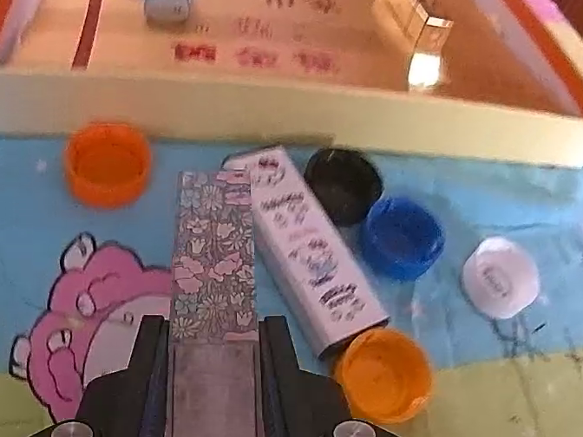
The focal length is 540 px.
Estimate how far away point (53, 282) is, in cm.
16.3
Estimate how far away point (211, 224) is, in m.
0.134
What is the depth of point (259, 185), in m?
0.186
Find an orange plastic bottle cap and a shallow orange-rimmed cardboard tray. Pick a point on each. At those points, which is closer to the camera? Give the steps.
Orange plastic bottle cap: pixel (104, 157), depth ~ 18.9 cm
Shallow orange-rimmed cardboard tray: pixel (282, 55), depth ~ 23.6 cm
Comparison: 18.9 < 23.6
Closer: orange plastic bottle cap
